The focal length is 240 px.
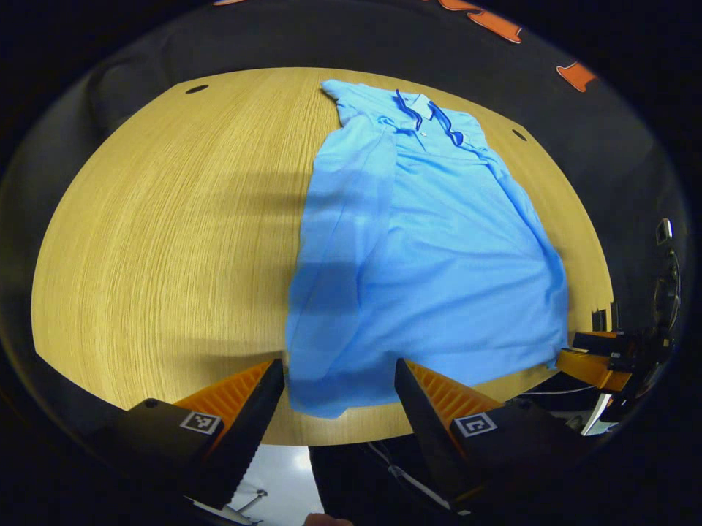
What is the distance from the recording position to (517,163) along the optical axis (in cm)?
34.3

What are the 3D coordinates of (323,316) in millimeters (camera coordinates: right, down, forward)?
(-20, 44, 165)

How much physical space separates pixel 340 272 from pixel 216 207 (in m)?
0.136

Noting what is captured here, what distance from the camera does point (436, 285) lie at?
190mm

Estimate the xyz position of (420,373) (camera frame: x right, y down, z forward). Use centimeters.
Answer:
(4.4, 7.6, 12.4)

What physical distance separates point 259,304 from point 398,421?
160 millimetres

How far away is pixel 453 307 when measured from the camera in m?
0.185

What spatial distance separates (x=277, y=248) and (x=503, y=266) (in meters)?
0.226

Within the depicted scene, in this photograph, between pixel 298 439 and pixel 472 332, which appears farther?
pixel 472 332

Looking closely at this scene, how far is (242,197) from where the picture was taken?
0.646 feet

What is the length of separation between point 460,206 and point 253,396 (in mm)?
270

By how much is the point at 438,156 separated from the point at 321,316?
261 millimetres

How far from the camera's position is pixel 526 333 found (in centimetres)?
18.7

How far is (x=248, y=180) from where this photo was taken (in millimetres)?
206

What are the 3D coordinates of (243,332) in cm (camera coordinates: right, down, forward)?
(-8.0, 5.8, 15.4)

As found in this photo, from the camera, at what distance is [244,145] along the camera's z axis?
225mm

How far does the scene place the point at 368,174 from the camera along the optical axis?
0.220 meters

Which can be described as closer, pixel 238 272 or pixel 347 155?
pixel 238 272

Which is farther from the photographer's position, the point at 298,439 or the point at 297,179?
the point at 297,179

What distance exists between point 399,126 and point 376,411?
1.207 feet

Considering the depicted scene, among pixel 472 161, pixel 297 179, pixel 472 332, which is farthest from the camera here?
pixel 472 161

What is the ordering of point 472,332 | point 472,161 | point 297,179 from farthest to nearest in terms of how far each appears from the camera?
point 472,161 → point 297,179 → point 472,332

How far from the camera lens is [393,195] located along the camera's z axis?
0.222 meters
